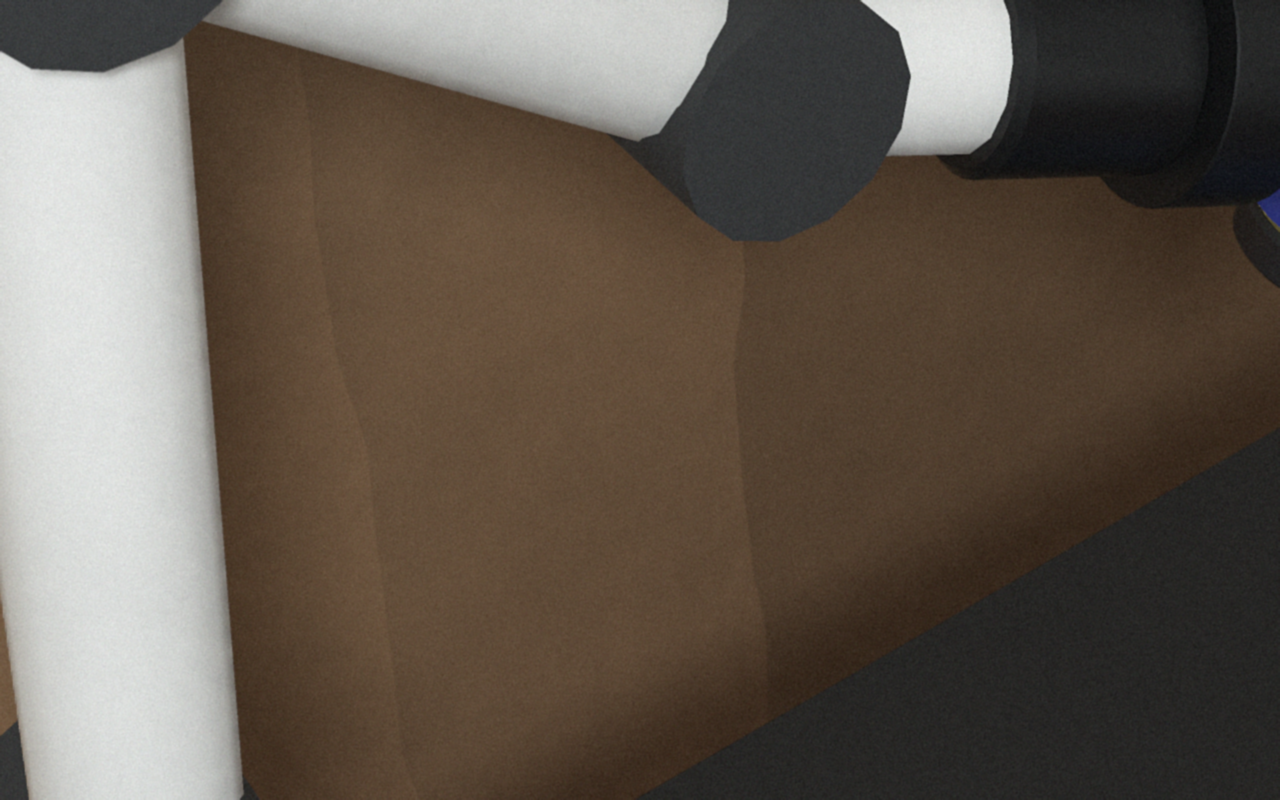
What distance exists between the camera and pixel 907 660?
101.0cm

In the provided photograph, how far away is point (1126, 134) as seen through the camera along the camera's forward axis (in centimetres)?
77.8

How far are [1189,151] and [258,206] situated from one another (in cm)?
41.2

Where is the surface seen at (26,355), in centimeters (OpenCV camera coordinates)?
(-12.7, -0.9, 62.3)

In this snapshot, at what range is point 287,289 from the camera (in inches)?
44.08

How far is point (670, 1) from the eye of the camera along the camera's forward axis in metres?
0.697

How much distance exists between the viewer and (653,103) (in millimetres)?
710

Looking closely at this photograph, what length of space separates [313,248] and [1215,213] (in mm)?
516

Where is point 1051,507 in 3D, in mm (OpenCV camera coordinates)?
(204, 53, 1489)

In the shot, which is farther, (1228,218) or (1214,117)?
(1228,218)

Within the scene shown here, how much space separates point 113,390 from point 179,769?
113mm

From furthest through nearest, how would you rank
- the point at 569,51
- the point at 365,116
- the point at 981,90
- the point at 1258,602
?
the point at 365,116 > the point at 1258,602 > the point at 981,90 > the point at 569,51

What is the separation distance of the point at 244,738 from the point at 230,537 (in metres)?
0.106

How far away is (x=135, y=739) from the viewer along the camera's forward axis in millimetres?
688

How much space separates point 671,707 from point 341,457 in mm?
274

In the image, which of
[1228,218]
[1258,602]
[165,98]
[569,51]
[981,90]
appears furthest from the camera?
[1228,218]

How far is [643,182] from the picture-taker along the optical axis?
1.202 meters

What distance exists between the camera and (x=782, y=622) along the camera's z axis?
140.6cm

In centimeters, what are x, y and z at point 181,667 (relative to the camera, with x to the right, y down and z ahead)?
(-10.4, 6.1, 68.3)

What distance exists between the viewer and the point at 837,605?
56.11 inches

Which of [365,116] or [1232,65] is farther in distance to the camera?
[365,116]

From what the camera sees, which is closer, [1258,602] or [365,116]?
[1258,602]

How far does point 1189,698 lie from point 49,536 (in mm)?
460
